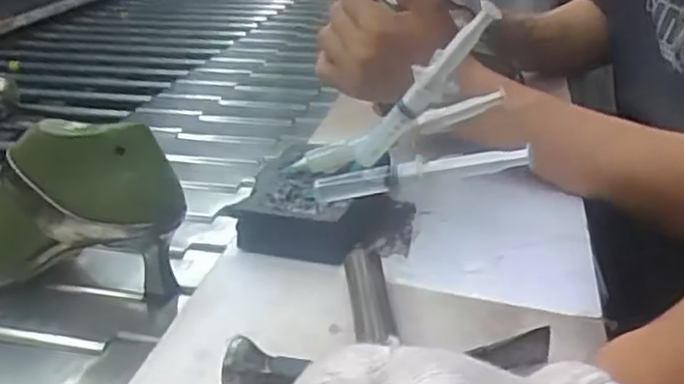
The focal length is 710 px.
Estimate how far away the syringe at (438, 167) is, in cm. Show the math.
Edges: (307, 194), (528, 153)
Physical size ≈ 14.7 cm
Size in the image = √((528 - 307)² + (194 - 153)²) = 225 px
Distance from the camera = focal length · physical size / size in the image = 710 · 14.7 / 225 = 46.4 cm
